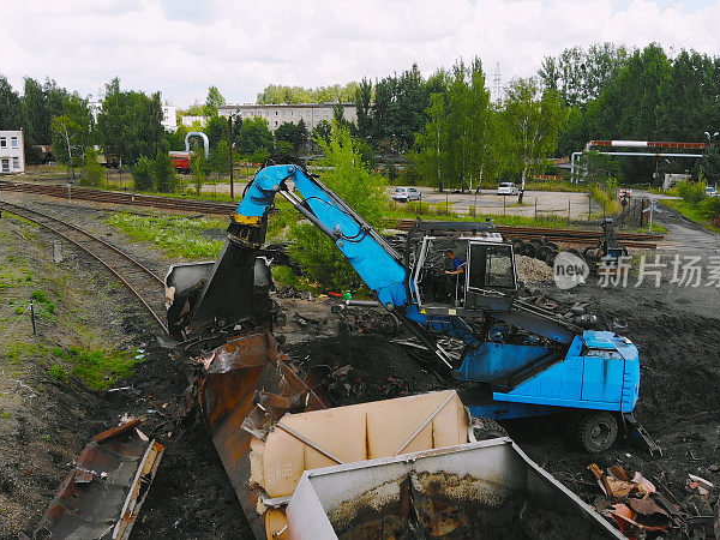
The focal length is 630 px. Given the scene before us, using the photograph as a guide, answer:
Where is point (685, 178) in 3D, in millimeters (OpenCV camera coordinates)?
(29499, -8320, 57786)

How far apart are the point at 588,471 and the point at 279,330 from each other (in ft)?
22.2

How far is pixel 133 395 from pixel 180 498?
3797 millimetres

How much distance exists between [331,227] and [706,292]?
16.0 meters

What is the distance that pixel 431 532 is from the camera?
6.10 meters

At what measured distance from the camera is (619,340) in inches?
402

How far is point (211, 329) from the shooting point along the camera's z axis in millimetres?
10338

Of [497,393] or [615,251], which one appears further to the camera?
[615,251]

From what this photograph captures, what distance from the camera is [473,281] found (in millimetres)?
9003

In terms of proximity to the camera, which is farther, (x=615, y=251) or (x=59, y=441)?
(x=615, y=251)

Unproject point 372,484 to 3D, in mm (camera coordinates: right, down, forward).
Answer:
(115, 1994, 5835)

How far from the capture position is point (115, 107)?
173ft

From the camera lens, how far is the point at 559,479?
8.67 metres

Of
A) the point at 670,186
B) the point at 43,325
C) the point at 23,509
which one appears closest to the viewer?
the point at 23,509

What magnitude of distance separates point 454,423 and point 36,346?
8.84 meters

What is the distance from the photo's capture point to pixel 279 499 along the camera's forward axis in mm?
6156

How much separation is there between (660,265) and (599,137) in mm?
56833

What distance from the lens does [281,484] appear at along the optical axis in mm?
6321

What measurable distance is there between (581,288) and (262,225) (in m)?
14.8

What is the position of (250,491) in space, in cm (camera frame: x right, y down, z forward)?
(-129, 259, 730)

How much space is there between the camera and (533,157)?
43.1m

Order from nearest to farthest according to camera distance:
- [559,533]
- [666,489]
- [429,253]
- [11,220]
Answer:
[559,533] → [666,489] → [429,253] → [11,220]

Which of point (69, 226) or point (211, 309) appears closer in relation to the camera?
point (211, 309)
